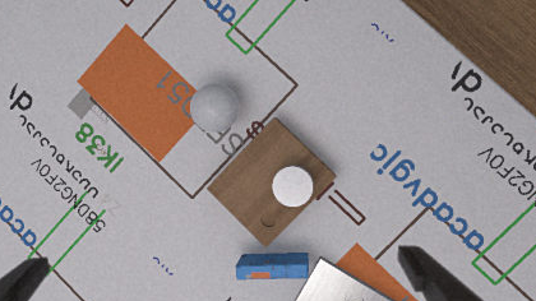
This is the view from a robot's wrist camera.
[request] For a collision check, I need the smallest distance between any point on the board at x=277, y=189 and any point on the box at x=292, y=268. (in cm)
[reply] 0.9 cm
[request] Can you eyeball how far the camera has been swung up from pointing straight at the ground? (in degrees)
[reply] 8°
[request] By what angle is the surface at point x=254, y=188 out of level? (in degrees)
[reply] 0°
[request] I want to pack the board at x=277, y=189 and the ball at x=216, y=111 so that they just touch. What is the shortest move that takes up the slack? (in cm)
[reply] 2.0 cm
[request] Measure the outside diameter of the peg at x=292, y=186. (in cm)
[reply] 3.1 cm
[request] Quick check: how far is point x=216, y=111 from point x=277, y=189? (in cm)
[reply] 7.6 cm
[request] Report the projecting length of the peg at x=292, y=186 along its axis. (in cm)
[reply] 1.8 cm
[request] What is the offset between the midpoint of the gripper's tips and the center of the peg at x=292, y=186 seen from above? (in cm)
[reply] 1.6 cm
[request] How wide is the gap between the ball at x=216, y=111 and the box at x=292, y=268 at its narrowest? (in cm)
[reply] 10.6 cm
